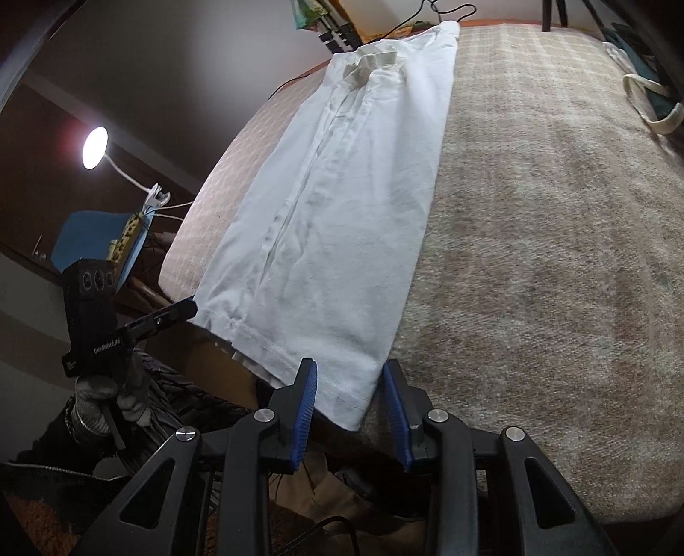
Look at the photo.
Along the camera's viewing axis, the point at (x=440, y=277) is 4.9 inches out.
Along the camera's viewing axis, the point at (x=356, y=301) is 5.6 inches out.
Along the camera's viewing axis, the point at (x=217, y=323) is 7.9 inches out.
Along the camera's viewing axis, the point at (x=532, y=434) is 3.0 inches out.
Along the camera's viewing axis, the point at (x=467, y=147) is 5.5 inches out.
